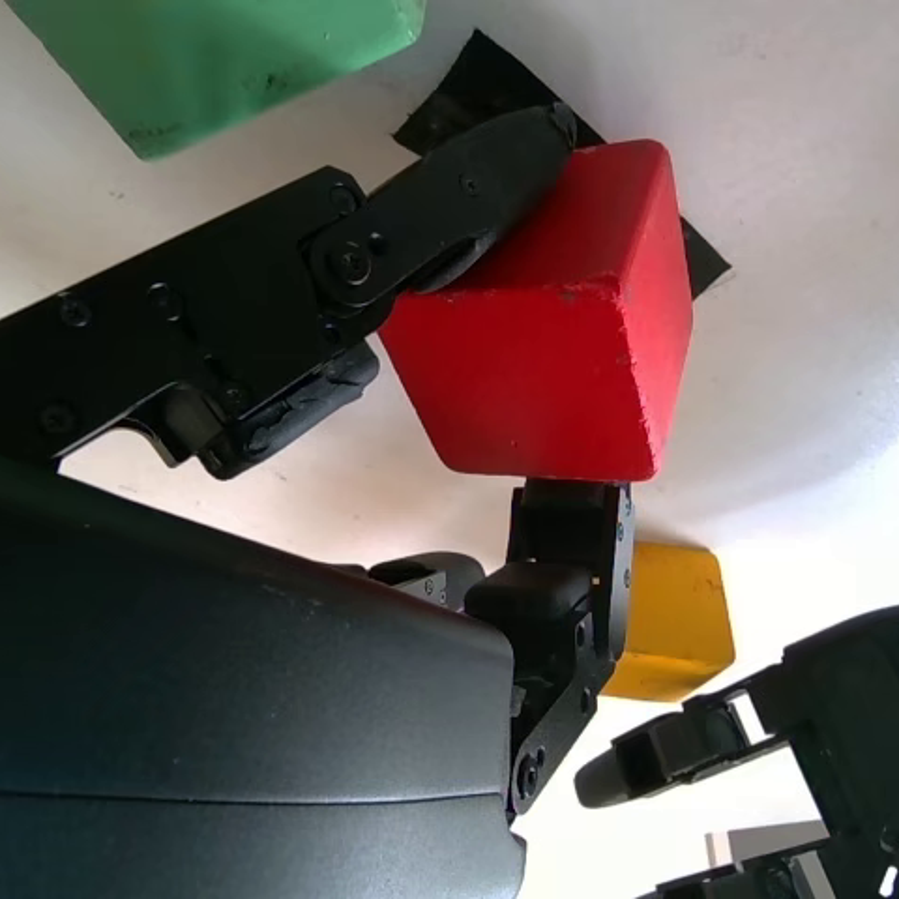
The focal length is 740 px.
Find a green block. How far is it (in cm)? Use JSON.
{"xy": [171, 70], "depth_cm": 10.2}
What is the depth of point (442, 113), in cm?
15.3
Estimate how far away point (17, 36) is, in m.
0.14
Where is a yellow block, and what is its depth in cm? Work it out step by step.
Pixel: (680, 628)
Opposite edges: (663, 699), (696, 549)
Size in pixels = √((696 − 663)² + (699 − 549)²) = 154 px
True size ≈ 5.9 cm
Distance from the camera = focal length × true size ÷ size in pixels = 740 × 5.9 ÷ 154 = 28.4 cm
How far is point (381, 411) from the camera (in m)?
0.23
